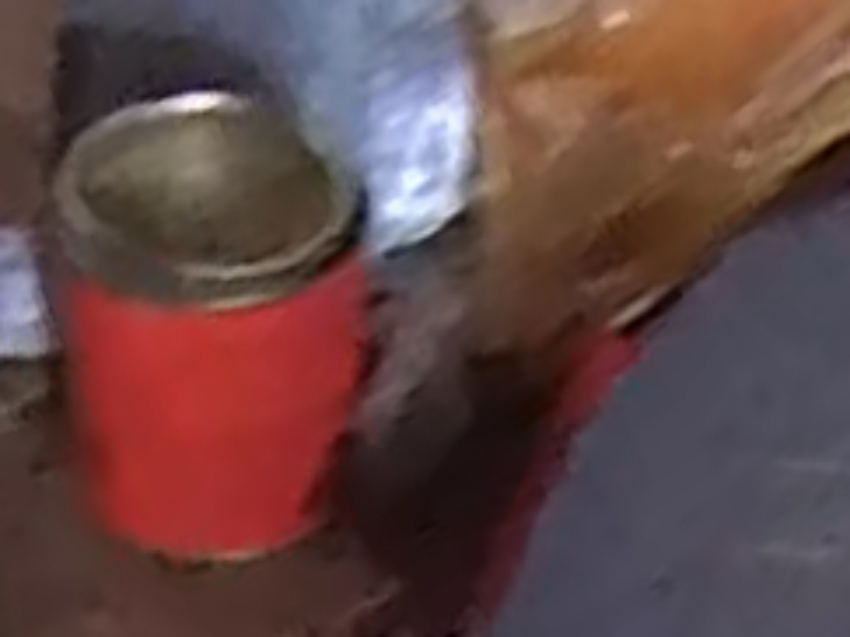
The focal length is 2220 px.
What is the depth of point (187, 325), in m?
0.499
